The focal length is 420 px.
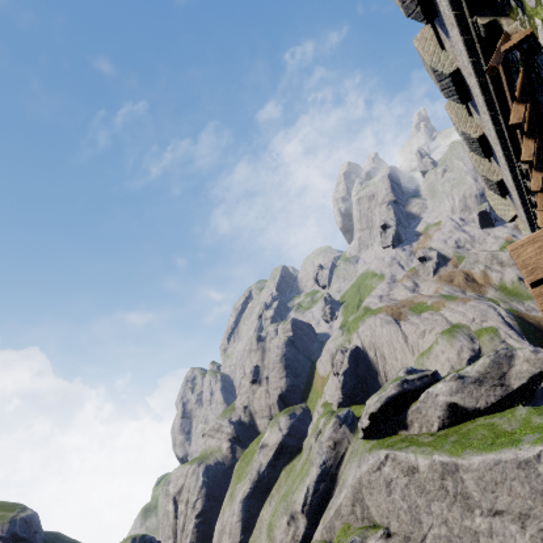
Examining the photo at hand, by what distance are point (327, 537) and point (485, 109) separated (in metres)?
44.0

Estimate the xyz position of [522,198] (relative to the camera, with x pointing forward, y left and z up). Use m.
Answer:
(12.64, -7.93, 2.29)

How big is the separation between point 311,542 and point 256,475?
24.0 m

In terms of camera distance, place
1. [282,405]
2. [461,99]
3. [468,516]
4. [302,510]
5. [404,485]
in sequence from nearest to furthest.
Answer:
[461,99]
[468,516]
[404,485]
[302,510]
[282,405]

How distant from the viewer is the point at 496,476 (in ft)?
93.8

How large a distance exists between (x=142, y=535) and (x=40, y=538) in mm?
25732

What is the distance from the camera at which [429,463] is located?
109ft

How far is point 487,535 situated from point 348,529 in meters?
14.1

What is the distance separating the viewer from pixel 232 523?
62.5m

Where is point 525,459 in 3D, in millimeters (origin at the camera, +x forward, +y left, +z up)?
(27223, -17037, -12565)

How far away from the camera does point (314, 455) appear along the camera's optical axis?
170 ft

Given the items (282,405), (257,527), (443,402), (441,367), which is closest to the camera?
(443,402)

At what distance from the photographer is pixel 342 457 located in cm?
5187

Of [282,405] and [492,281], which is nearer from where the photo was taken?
[492,281]

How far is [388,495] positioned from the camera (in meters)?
35.9

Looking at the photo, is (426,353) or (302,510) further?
(426,353)

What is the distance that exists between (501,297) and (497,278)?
5437mm

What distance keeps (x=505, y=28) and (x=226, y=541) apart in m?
70.5

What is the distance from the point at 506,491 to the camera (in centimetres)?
2792

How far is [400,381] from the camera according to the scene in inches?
1644

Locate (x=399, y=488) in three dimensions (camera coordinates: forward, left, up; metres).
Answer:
(35.19, -10.92, -18.30)

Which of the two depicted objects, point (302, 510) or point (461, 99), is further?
point (302, 510)

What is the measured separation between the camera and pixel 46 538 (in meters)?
60.5
